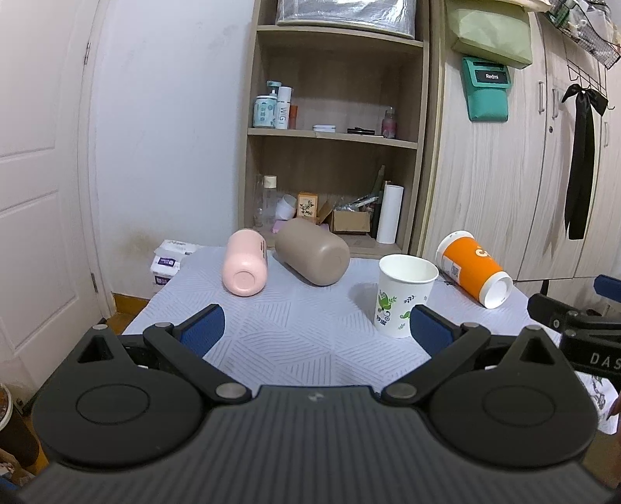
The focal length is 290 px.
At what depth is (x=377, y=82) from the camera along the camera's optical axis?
35.52 inches

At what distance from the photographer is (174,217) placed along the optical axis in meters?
1.154

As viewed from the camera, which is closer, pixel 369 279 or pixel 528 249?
pixel 369 279

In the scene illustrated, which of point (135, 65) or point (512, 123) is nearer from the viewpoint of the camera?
point (512, 123)

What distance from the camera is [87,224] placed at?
1.066 metres

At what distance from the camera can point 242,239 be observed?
0.396 m

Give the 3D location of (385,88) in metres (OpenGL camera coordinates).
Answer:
(0.254, 0.537, -0.905)

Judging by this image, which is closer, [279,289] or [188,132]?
[279,289]

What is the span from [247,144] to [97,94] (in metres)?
0.950

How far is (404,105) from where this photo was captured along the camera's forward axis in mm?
831

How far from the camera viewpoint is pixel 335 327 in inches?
12.59

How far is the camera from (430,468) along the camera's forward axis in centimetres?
3.5

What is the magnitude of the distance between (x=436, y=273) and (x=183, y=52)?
48.06 inches

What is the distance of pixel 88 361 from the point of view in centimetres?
6.5

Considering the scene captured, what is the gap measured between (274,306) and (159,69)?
3.815ft

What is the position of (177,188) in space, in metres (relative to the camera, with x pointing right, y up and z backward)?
(-0.575, 0.216, -1.113)

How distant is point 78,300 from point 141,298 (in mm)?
359

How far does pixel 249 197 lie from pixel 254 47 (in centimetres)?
43.4

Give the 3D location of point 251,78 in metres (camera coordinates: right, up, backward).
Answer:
(-0.165, 0.425, -0.666)

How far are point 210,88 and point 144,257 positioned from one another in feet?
2.704

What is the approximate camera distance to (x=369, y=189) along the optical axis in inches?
40.58

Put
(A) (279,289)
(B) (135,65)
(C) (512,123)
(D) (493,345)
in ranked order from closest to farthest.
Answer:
(D) (493,345), (A) (279,289), (C) (512,123), (B) (135,65)

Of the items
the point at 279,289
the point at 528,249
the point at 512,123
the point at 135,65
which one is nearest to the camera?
the point at 279,289
